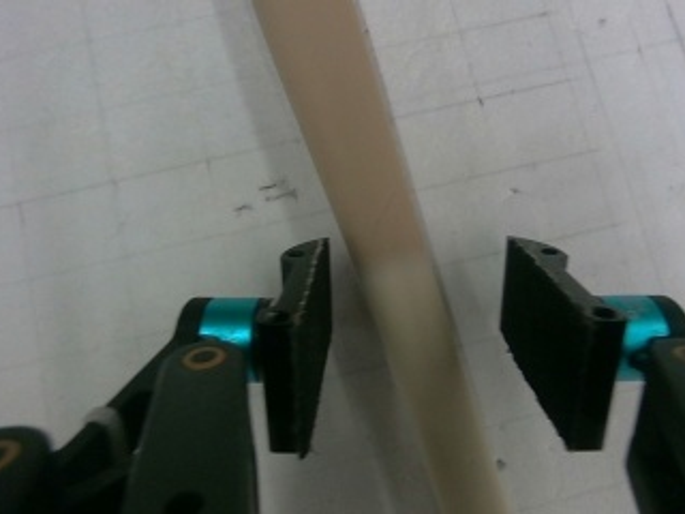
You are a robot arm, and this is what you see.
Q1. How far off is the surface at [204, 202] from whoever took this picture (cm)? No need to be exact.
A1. 12

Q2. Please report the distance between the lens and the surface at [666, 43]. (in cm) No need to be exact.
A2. 12

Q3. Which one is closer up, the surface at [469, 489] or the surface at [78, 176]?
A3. surface at [469, 489]

